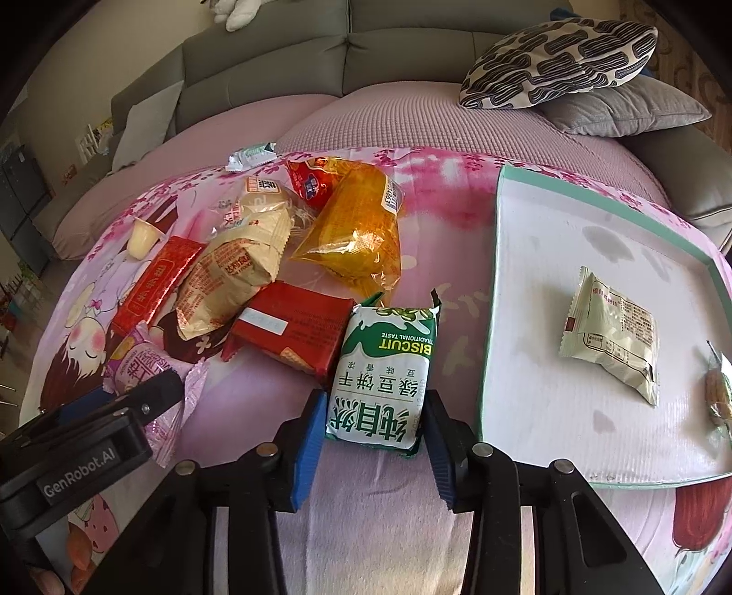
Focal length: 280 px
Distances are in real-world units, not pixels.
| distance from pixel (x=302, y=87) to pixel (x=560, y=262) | 93.8cm |
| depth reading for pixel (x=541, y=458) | 10.7cm |
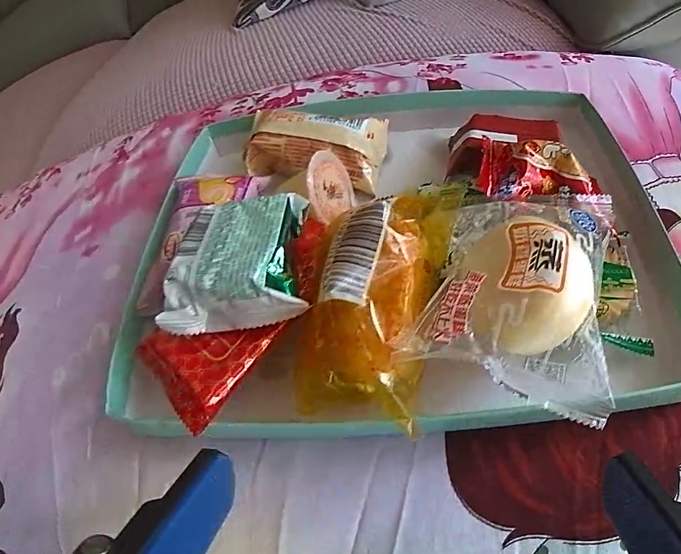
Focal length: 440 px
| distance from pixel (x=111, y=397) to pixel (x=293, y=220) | 12.7cm |
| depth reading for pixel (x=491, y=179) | 21.2cm |
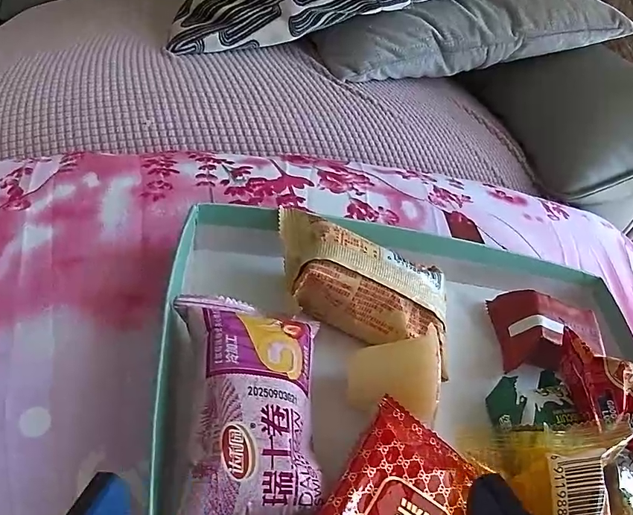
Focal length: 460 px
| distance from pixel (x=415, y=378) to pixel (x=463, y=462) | 4.0cm |
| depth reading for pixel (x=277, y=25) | 42.1cm |
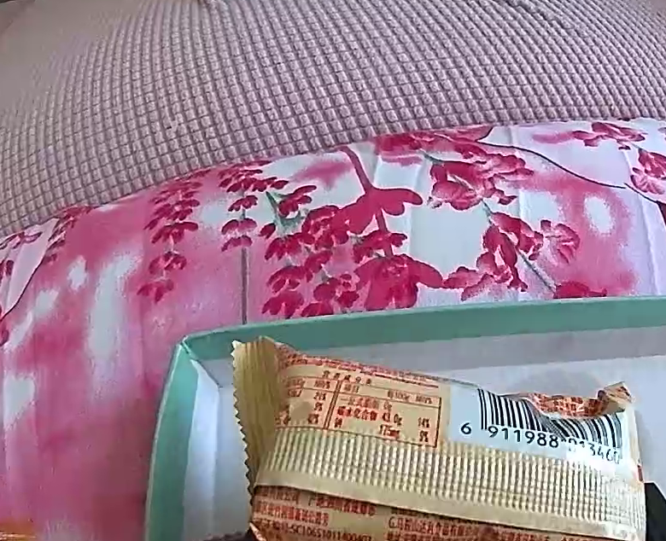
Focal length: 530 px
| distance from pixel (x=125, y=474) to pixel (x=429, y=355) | 10.9cm |
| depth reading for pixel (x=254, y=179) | 22.3cm |
